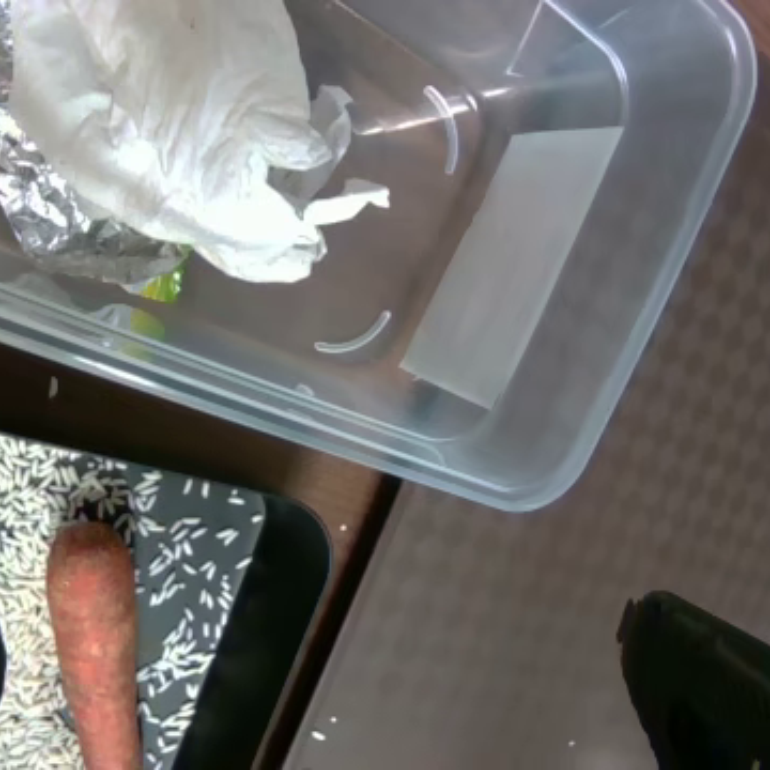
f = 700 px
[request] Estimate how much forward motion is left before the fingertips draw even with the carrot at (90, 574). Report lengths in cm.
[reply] 9.3 cm
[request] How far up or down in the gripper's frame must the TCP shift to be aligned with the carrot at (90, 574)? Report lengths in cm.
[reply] 7.2 cm down
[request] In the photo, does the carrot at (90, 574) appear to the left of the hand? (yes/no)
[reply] Yes
